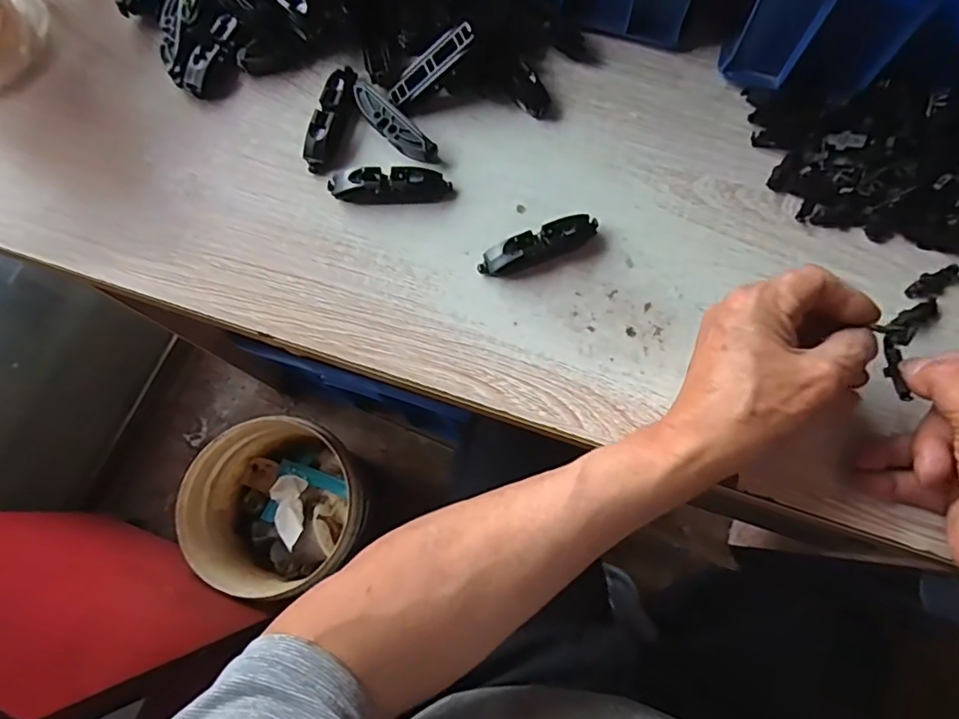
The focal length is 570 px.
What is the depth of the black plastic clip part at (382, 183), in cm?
39.1
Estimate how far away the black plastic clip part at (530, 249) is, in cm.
37.9
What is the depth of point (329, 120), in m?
0.40
